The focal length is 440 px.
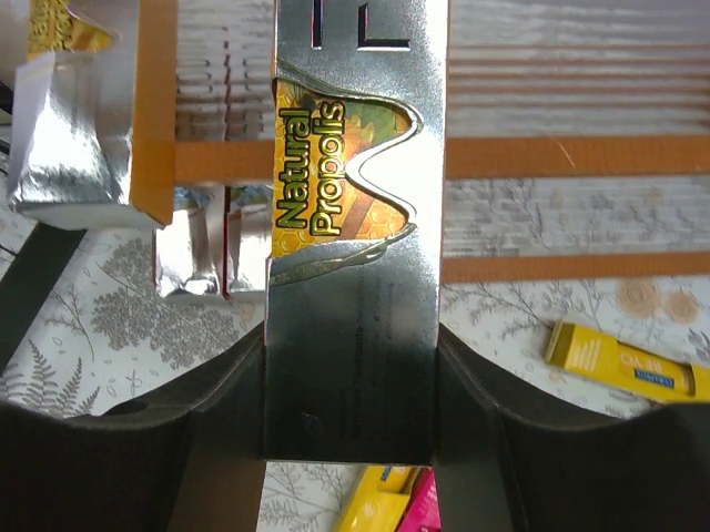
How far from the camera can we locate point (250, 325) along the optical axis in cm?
35.4

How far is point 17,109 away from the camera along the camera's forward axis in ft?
0.534

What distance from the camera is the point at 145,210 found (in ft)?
0.572

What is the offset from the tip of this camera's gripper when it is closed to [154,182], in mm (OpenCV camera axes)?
(-83, -56, 33)

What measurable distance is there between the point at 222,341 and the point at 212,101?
0.184 meters

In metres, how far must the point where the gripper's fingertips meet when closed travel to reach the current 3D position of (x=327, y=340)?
0.036

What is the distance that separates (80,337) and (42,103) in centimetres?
24.0

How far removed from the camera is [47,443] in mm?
32

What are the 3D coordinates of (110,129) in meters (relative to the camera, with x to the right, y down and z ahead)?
(-0.093, -0.054, 0.164)

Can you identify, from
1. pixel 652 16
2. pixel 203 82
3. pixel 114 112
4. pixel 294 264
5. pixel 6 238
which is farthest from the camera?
pixel 652 16

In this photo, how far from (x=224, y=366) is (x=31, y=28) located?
167 millimetres

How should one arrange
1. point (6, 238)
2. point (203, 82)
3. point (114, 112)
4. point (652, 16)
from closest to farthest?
point (114, 112), point (203, 82), point (6, 238), point (652, 16)

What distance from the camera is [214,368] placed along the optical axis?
9.9 centimetres

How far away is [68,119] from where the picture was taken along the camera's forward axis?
0.163 metres

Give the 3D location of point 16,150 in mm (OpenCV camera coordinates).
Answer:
(-127, -45, 161)

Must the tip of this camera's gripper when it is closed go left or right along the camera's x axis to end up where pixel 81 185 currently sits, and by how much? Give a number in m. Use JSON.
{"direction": "left", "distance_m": 0.101}

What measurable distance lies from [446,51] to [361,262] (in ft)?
0.200

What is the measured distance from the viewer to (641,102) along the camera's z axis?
393 mm

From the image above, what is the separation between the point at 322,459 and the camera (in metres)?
0.112

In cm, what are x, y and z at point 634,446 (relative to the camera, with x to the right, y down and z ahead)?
(2.1, 1.3, 3.2)

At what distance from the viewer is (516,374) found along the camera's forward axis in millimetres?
361

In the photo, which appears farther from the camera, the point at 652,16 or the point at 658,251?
the point at 652,16

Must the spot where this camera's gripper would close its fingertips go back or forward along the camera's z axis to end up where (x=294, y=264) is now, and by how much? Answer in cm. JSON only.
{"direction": "back", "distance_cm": 3.3}

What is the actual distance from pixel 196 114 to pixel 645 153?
0.280 meters

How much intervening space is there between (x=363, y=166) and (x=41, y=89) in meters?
0.137

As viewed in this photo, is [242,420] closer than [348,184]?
Yes

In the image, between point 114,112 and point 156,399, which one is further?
point 114,112
